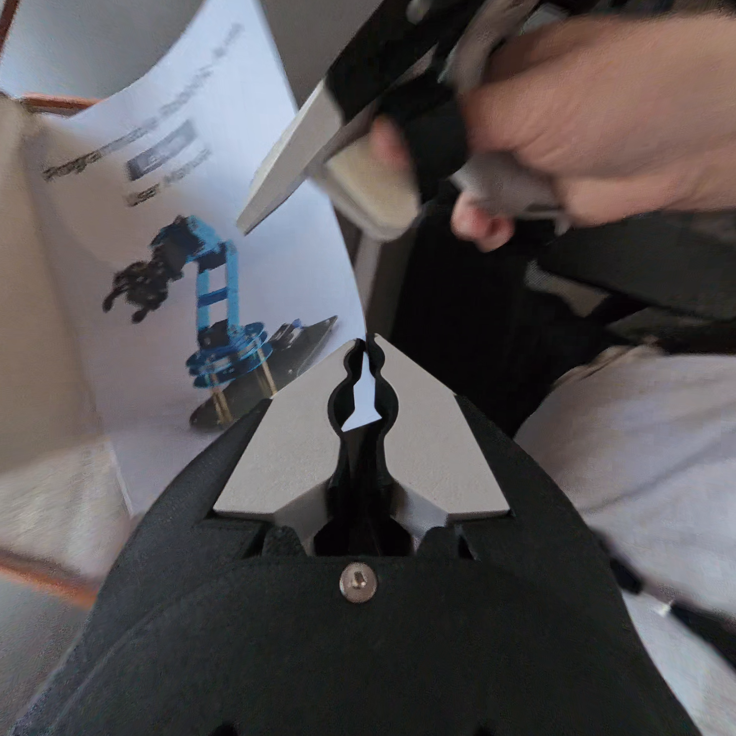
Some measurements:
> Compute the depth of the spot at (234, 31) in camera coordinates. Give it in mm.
approximately 166 millimetres
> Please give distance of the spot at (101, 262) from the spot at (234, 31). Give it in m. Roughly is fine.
approximately 0.17 metres
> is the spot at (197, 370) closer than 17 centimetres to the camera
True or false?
false
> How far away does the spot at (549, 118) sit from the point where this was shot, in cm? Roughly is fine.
approximately 10 centimetres
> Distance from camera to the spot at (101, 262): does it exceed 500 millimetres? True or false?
false
